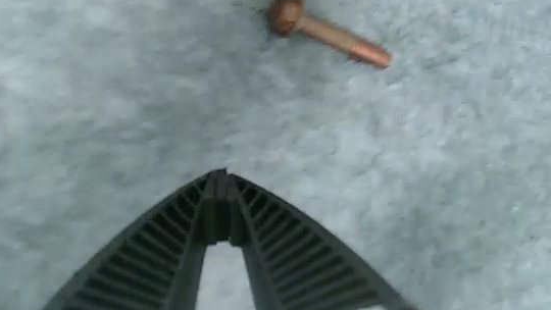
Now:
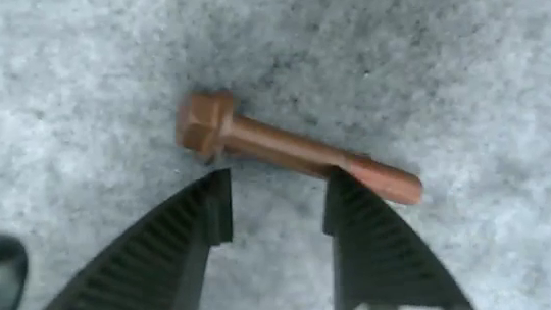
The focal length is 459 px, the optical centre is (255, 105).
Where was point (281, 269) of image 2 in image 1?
[220, 103]
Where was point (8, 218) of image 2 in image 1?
[48, 48]
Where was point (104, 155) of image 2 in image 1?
[112, 12]
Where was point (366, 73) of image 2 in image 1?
out of view
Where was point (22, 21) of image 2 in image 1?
out of view
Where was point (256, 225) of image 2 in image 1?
[204, 70]
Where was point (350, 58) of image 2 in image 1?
out of view
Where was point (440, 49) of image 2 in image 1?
out of view
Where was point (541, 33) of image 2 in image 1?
out of view
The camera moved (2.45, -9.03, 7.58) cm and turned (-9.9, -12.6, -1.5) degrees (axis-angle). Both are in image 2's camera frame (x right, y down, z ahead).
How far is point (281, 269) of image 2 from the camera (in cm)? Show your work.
In image 1: (220, 103)
Lens distortion: small
Corrected for the turn = (220, 103) rotated by (9.9, 12.6, 1.5) degrees = (323, 23)
Shift in y = 23 − 269 = -246 px
Pixels from centre = 23 − 105 = -82 px
Depth = (focal length × move down − pixels from centre × move ahead) / shift = (459 × (-9.03) − (-82) × 7.58) / (-246) = (-4144.77 − (-621.56)) / (-246) = -3523.21 / (-246) = 14.3 cm
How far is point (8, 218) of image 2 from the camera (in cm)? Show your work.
In image 1: (48, 48)
Lens distortion: small
Corrected for the turn = (48, 48) rotated by (9.9, 12.6, 1.5) degrees = (158, -32)
Shift in y = -32 − 218 = -250 px
Pixels from centre = -32 − 105 = -137 px
Depth = (focal length × move down − pixels from centre × move ahead) / shift = (459 × (-9.03) − (-137) × 7.58) / (-250) = (-4144.77 − (-1038.46)) / (-250) = -3106.31 / (-250) = 12.4 cm
